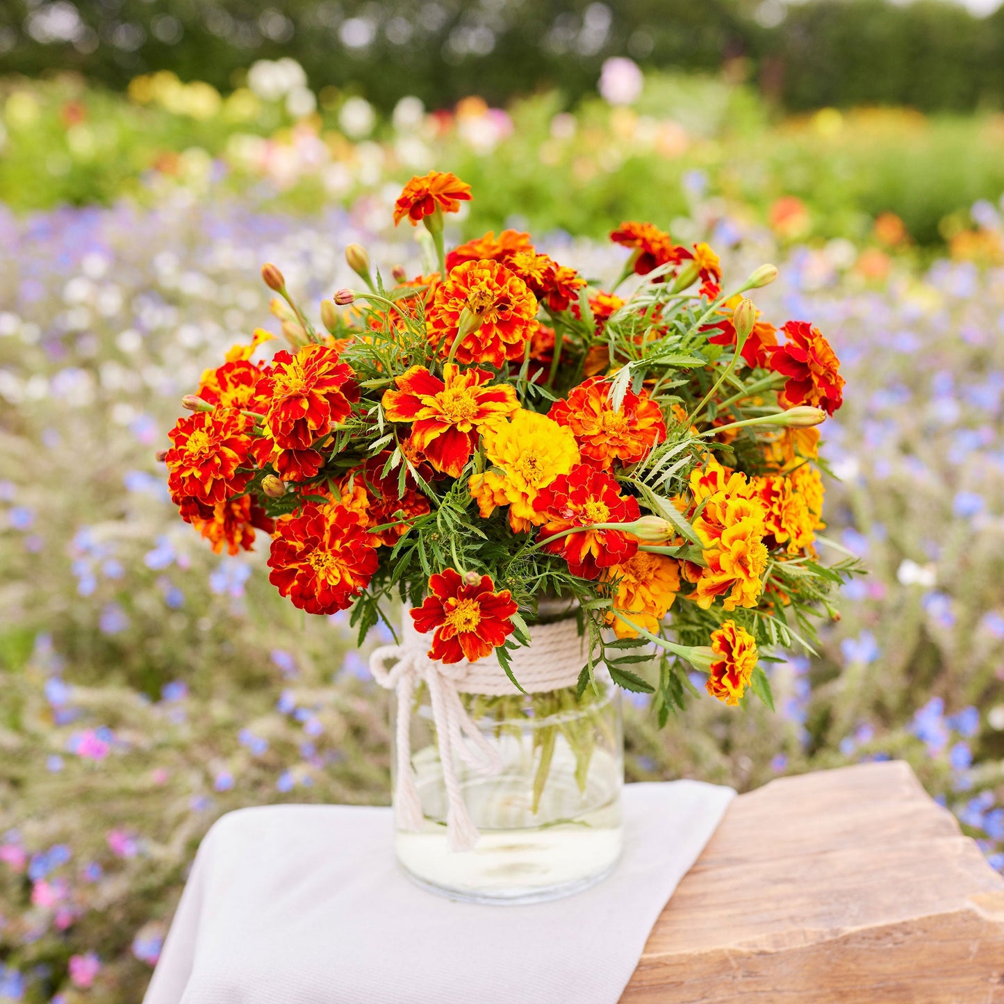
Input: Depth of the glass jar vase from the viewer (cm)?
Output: Approximately 78.2 cm
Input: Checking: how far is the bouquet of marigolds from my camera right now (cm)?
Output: Approximately 65.3 cm
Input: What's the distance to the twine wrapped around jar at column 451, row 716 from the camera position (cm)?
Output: Approximately 76.0 cm
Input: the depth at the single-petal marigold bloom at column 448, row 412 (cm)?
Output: Approximately 65.5 cm
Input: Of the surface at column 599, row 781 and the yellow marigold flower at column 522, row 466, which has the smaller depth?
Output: The yellow marigold flower at column 522, row 466
